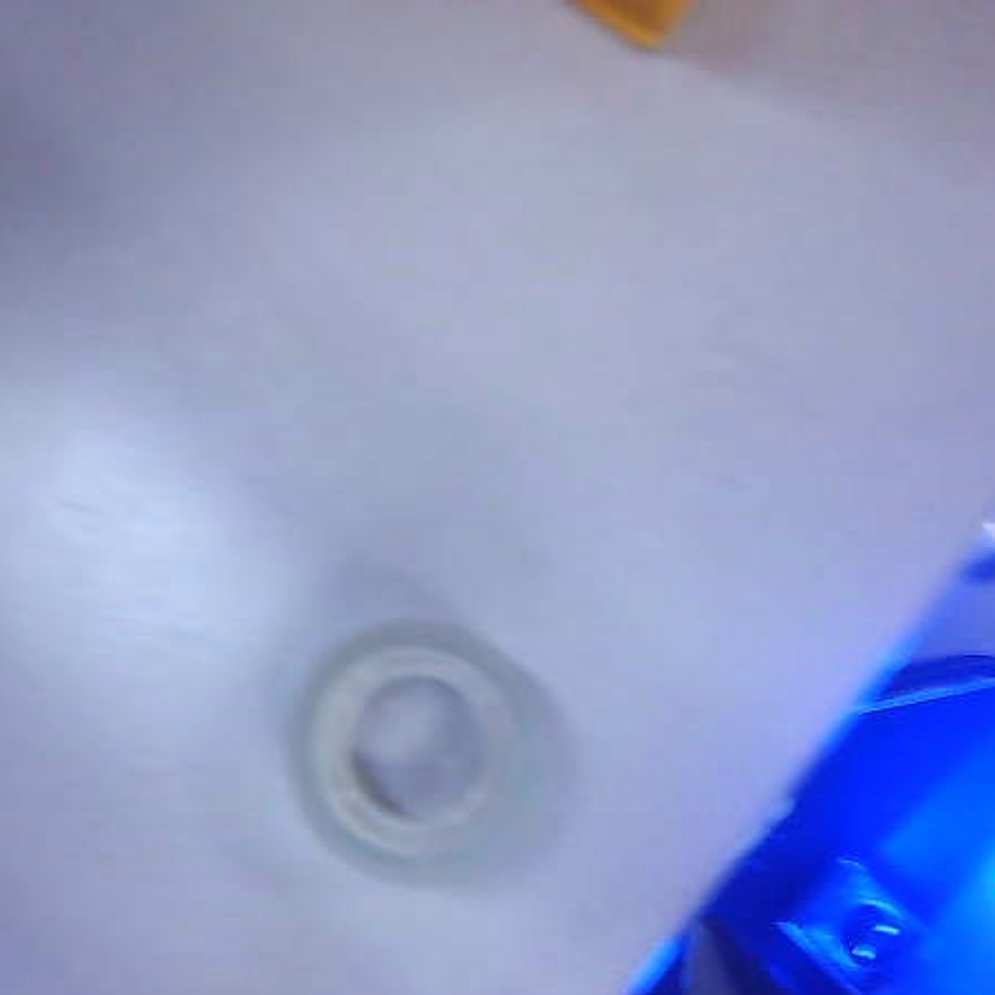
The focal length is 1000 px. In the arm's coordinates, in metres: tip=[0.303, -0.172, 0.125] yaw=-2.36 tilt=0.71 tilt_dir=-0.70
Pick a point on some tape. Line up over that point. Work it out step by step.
Tape: pixel (415, 753)
Where the gripper would land: (387, 831)
Error right in the image: about 0.005 m
Error up in the image: about 0.015 m
Image right, in the arm's axes = (cos(yaw), sin(yaw)) = (cos(-2.36), sin(-2.36)) = (-0.710, -0.704)
Image up, in the arm's axes = (-sin(yaw), cos(yaw)) = (0.704, -0.710)
Move = error right * image right + error up * image up = 0.005 * (-0.710, -0.704) + 0.015 * (0.704, -0.710) = (0.007, -0.014) m
New position = tip + move = (0.303, -0.172) + (0.007, -0.014) = (0.310, -0.186) m
Length of the move = sqrt(0.007^2 + (-0.014)^2) = 0.016 m
Lined up before moving (within 0.02 m)? 0.016 < 0.02, so yes
